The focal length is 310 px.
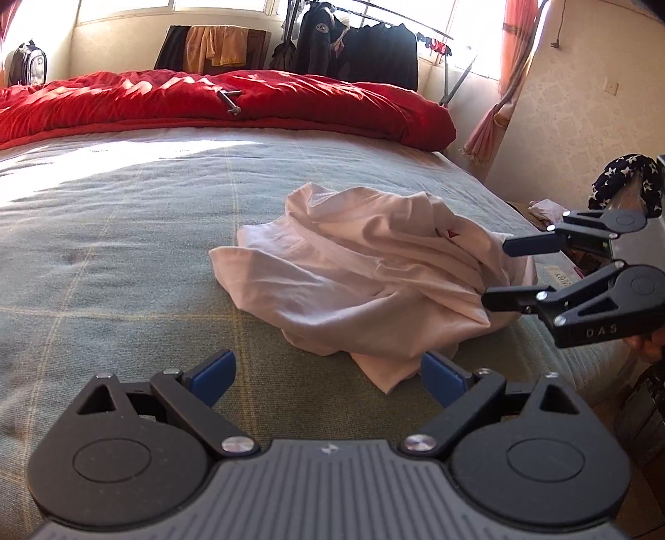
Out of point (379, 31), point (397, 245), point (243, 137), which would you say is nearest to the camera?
point (397, 245)

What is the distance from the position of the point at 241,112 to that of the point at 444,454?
0.86 meters

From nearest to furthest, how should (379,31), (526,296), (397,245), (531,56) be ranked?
(526,296) < (397,245) < (531,56) < (379,31)

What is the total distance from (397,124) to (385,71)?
1.15m

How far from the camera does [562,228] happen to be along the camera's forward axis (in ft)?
0.64

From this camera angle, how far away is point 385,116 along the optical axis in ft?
2.80

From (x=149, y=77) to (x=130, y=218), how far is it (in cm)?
77.8

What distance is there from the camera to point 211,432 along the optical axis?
0.209 feet

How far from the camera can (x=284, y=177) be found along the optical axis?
0.49 meters

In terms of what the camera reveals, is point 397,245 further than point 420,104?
No

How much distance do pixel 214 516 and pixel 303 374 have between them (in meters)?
0.17

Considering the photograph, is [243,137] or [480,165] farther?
[480,165]

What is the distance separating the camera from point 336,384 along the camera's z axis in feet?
0.69

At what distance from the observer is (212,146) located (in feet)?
1.85

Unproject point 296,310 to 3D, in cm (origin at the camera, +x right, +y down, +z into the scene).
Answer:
(-2.1, 1.9, 19.8)

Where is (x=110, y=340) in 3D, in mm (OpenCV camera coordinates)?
(-162, 45, 186)

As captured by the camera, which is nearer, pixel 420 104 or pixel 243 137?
pixel 243 137

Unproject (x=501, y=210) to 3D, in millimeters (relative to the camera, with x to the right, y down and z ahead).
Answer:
(431, -175, 675)

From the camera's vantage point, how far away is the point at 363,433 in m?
0.19

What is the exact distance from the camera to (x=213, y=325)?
0.22 metres

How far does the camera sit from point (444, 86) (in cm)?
218.9

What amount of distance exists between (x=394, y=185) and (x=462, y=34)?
2554 mm

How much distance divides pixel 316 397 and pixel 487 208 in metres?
0.64
